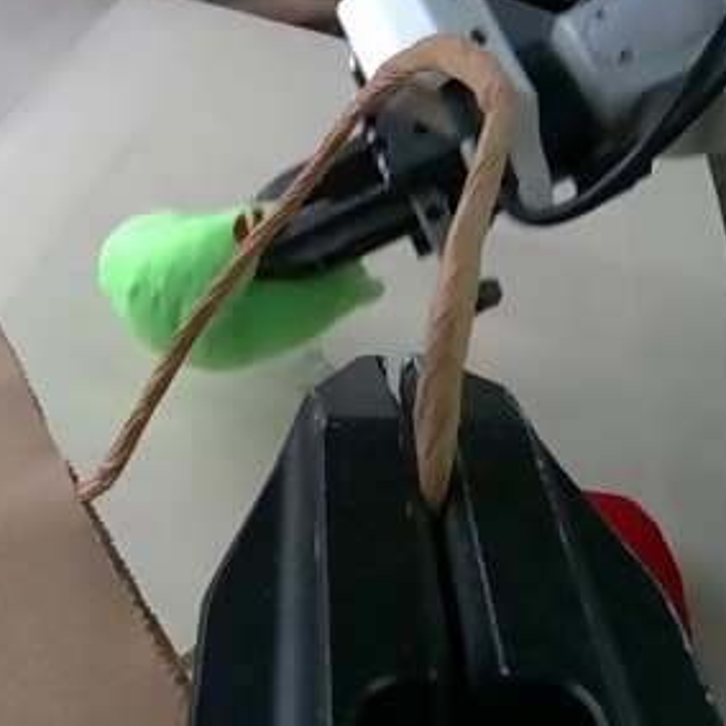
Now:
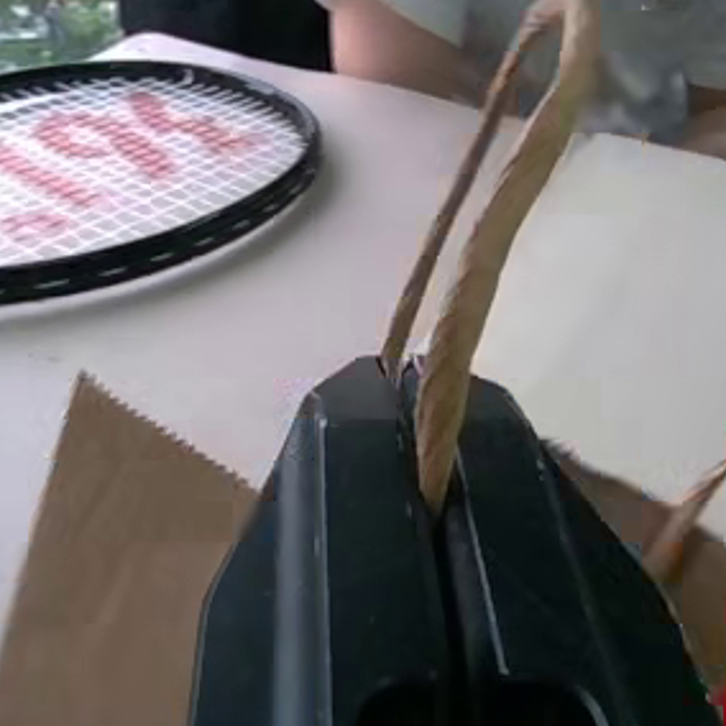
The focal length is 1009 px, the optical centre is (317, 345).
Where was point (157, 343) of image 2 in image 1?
out of view
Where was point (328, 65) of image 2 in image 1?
out of view
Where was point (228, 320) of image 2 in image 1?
out of view
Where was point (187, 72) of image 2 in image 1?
out of view
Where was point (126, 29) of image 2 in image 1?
out of view
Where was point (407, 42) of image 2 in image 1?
out of view
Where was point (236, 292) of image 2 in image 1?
out of view
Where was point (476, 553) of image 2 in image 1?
on the gripper
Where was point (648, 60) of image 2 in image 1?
out of view
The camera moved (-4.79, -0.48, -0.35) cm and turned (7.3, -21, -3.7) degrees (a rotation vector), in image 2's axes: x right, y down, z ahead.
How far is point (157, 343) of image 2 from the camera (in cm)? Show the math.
Match in image 1: out of view, so can't triangulate
Depth by eye ≈ 45.4 cm
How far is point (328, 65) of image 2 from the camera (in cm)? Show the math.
Match in image 1: out of view, so can't triangulate
Depth by eye ≈ 88.8 cm
